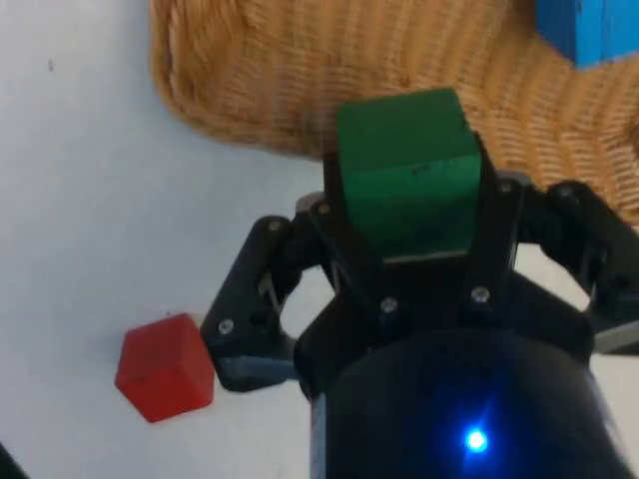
* **depth excess of pixel <267, 419> over pixel <521, 136>:** 7.1 inches.
* **pixel <333, 63> range from camera:** 12.5 inches.
* **distance from camera to pixel <579, 141>:** 14.0 inches.
* **pixel <126, 274> compared to pixel <449, 356>, nearer:** Pixel <449, 356>.
* **point-to-point distance pixel <521, 136>–pixel <126, 274>:** 10.6 inches.
* **distance from camera to pixel <122, 165>:** 14.3 inches.
